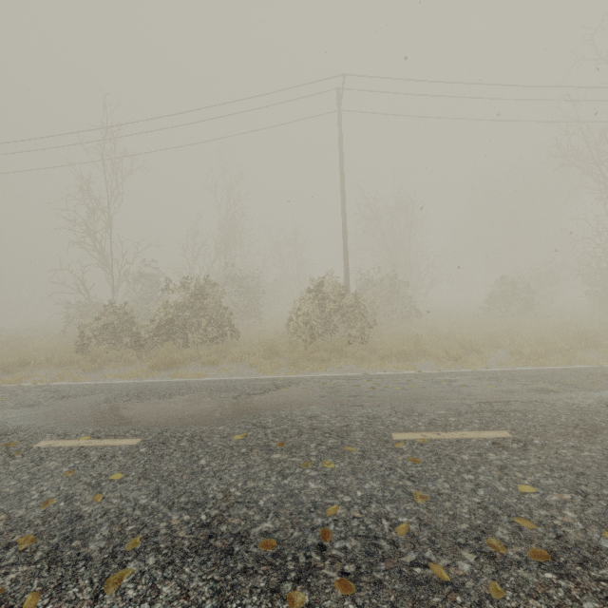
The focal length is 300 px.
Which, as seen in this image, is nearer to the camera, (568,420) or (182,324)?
(568,420)

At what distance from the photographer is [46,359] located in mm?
11852

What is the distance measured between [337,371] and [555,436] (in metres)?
5.23

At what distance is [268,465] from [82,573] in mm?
1757

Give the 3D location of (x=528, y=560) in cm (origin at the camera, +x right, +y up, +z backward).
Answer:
(161, -184, -218)

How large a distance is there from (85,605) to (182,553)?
2.03 feet

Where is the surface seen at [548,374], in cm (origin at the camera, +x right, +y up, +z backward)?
(537, -155, -668)

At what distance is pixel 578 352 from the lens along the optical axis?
8883 mm

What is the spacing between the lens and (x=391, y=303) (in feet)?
61.0

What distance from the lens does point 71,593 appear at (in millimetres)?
2109

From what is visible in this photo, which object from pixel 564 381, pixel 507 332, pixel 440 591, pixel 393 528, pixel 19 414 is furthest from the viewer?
pixel 507 332

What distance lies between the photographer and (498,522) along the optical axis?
2527 mm

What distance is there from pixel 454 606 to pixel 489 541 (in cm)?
64

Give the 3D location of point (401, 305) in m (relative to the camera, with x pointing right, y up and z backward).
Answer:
(5.63, -0.08, -17.56)

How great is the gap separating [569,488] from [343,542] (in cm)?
226

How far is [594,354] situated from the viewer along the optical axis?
9.13m

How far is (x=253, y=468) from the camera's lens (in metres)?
3.46

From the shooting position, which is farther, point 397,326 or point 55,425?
point 397,326

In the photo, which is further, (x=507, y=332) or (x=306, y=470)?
(x=507, y=332)

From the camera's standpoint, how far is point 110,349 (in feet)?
42.9

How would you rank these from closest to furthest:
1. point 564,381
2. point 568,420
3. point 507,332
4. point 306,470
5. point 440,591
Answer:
point 440,591, point 306,470, point 568,420, point 564,381, point 507,332

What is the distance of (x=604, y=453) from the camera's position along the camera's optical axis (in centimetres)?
342
